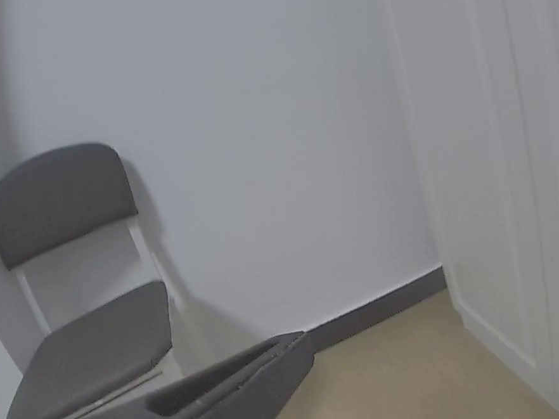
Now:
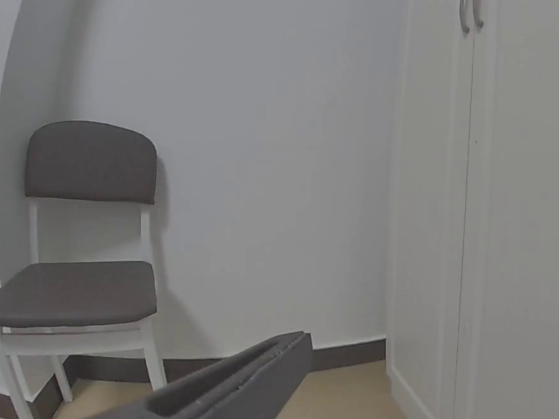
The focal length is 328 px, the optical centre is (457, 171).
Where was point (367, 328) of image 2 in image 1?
[420, 261]
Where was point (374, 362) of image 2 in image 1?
[436, 294]
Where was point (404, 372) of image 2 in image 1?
[474, 304]
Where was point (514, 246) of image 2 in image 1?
out of view
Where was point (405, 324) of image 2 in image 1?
[463, 249]
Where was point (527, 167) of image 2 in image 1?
out of view
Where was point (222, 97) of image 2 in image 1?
[166, 59]
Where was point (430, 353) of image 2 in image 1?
[506, 286]
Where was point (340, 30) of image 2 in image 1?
out of view
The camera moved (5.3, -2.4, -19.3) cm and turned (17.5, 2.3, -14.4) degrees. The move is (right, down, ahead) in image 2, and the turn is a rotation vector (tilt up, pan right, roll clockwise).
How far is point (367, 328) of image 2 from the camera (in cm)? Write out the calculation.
In image 1: (420, 261)
Lens distortion: too large to triangulate
Depth by eye ≈ 111.5 cm
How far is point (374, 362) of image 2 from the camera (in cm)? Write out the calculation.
In image 1: (436, 294)
Lens distortion: too large to triangulate
Depth by eye ≈ 112.1 cm
